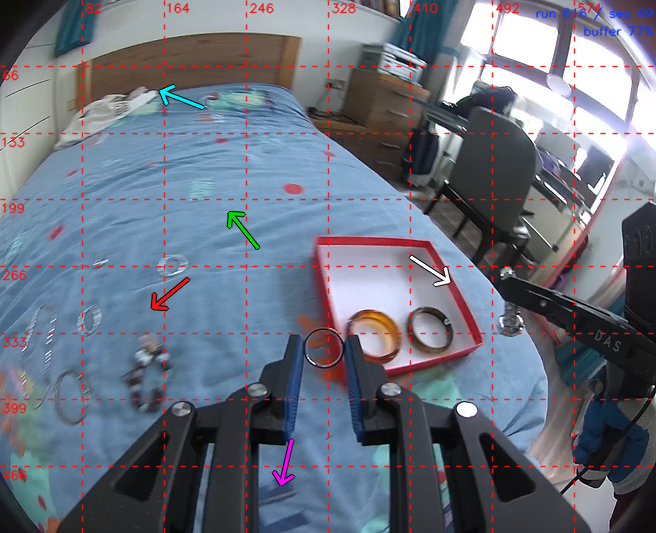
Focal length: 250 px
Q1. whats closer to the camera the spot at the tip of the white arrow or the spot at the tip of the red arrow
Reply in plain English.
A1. Between the spot at the tip of the white arrow and the spot at the tip of the red arrow, the one closer to the camera is the spot at the tip of the red arrow.

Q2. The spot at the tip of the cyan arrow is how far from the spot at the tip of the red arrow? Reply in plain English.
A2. The segment joining the spot at the tip of the red arrow and the spot at the tip of the cyan arrow has a length of 161.2 cm.

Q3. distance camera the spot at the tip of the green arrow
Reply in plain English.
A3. Relative to the camera, the spot at the tip of the green arrow sits at a depth of 41.8 cm.

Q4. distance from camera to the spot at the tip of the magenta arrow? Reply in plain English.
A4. The estimated depth of the spot at the tip of the magenta arrow from the camera is 17.7 cm.

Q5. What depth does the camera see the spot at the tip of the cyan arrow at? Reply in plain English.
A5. The image puts the spot at the tip of the cyan arrow at a depth of 99.2 cm.

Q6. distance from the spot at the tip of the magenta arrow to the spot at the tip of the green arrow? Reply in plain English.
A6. The spot at the tip of the green arrow lies at a distance from the spot at the tip of the magenta arrow of about 41.1 cm.

